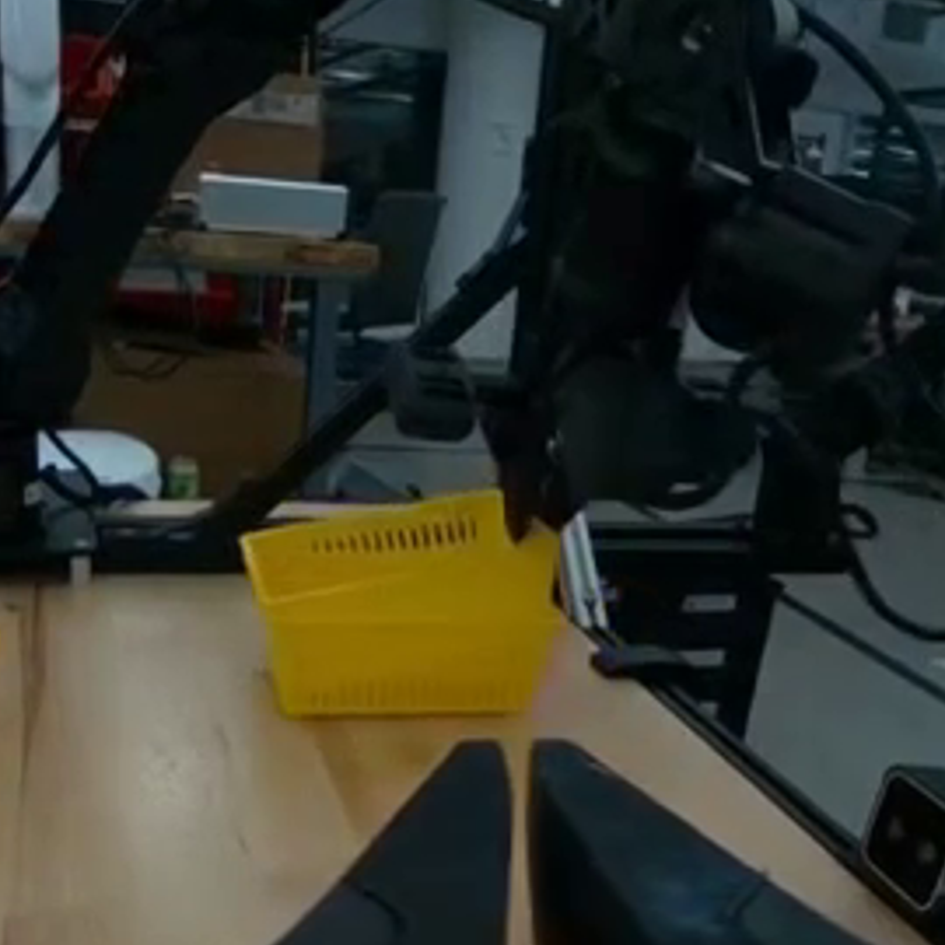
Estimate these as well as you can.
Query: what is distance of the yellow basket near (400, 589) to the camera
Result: Around 22.4 inches.
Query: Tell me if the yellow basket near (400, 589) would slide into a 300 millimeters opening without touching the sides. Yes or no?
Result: yes
